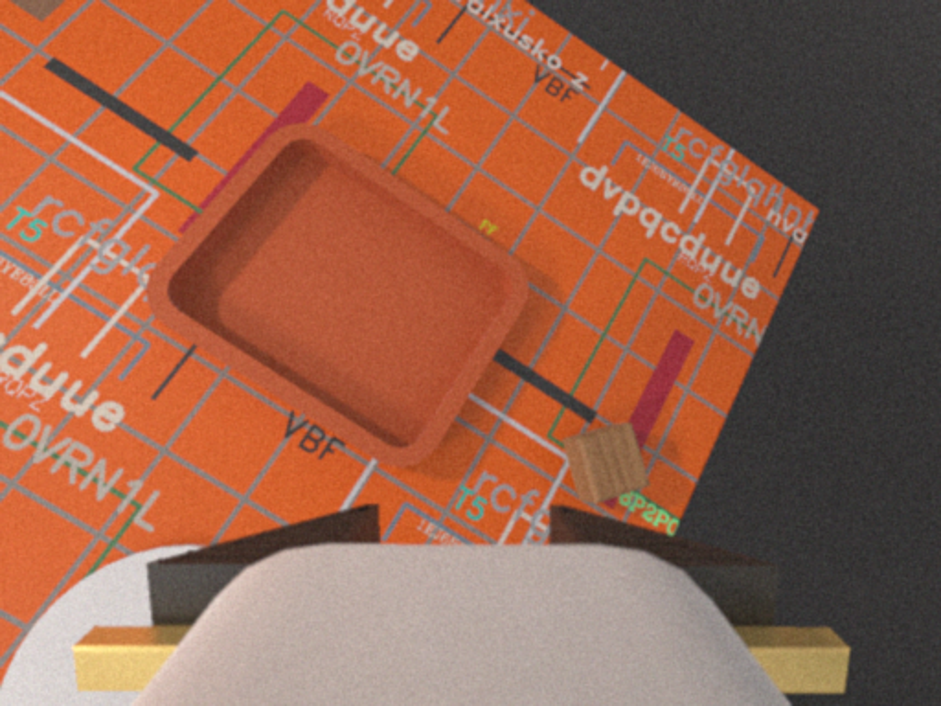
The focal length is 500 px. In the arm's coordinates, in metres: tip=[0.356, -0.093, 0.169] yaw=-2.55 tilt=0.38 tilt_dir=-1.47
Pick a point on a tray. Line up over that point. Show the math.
Tray: at (340, 293)
Going straight down, the gripper lands at: (429, 497)
Offset right in the image ≈ -0.040 m
Offset up in the image ≈ 0.084 m
Image right, in the arm's axes = (cos(yaw), sin(yaw)) = (cos(-2.55), sin(-2.55)) = (-0.830, -0.558)
Image up, in the arm's axes = (-sin(yaw), cos(yaw)) = (0.558, -0.830)
Move = offset right × image right + offset up × image up = -0.040 × (-0.830, -0.558) + 0.084 × (0.558, -0.830) = (0.080, -0.047) m
Goal = tip + move = (0.356, -0.093) + (0.080, -0.047) = (0.436, -0.140) m
Distance to move = √(0.080² + (-0.047)²) = 0.093 m
Lined up already (within 0.02 m)? 0.093 ≥ 0.02, so no
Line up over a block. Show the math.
Block: at (605, 462)
Going straight down, the gripper lands at: (429, 497)
Offset right in the image ≈ 0.069 m
Offset up in the image ≈ 0.015 m
Image right, in the arm's axes = (cos(yaw), sin(yaw)) = (cos(-2.55), sin(-2.55)) = (-0.830, -0.558)
Image up, in the arm's axes = (-sin(yaw), cos(yaw)) = (0.558, -0.830)
Move = offset right × image right + offset up × image up = 0.069 × (-0.830, -0.558) + 0.015 × (0.558, -0.830) = (-0.049, -0.051) m
Goal = tip + move = (0.356, -0.093) + (-0.049, -0.051) = (0.307, -0.144) m
Distance to move = √((-0.049)² + (-0.051)²) = 0.071 m
Lined up already (within 0.02 m)? 0.071 ≥ 0.02, so no
